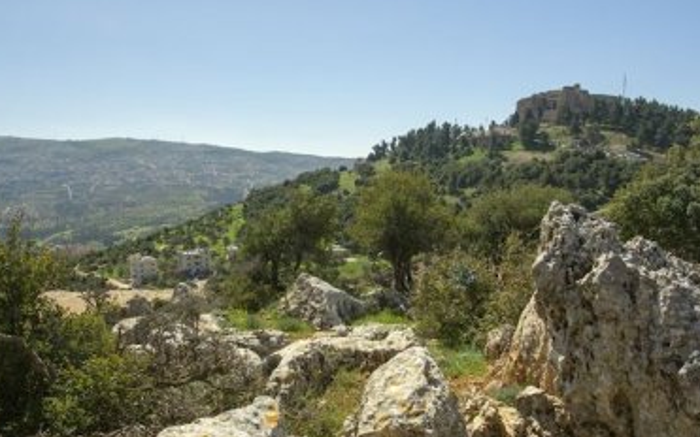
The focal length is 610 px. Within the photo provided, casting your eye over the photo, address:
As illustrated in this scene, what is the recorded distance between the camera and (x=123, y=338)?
44.6 feet

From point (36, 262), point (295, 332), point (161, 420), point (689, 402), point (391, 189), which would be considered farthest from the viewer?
point (391, 189)

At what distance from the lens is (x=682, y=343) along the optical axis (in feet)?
25.4

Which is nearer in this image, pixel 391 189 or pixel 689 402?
pixel 689 402

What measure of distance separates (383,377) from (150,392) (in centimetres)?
437

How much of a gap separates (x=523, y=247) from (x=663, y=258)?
1465 centimetres

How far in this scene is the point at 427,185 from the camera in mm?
43238

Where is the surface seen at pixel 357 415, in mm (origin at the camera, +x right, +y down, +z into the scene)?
(111, 3128, 9460)

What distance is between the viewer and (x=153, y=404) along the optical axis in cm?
1020

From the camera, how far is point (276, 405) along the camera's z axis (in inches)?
303

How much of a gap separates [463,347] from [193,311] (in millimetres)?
7407

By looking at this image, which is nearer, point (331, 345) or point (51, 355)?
point (51, 355)

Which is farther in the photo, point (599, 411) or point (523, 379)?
point (523, 379)

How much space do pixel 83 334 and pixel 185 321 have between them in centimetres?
208

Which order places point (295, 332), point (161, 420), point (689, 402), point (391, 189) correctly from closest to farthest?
point (689, 402) → point (161, 420) → point (295, 332) → point (391, 189)

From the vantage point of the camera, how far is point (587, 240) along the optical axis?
900 cm

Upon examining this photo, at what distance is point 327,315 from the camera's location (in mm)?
24290

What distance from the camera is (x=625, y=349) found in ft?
26.3

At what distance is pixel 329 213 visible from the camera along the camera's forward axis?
42.9 metres

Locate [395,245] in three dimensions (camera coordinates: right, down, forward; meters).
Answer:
(2.95, 1.94, 41.38)

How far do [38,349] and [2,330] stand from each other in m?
0.75

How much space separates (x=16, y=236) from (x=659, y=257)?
37.8 ft

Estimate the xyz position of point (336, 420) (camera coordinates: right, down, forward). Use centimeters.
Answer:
(-24, 359, 1053)
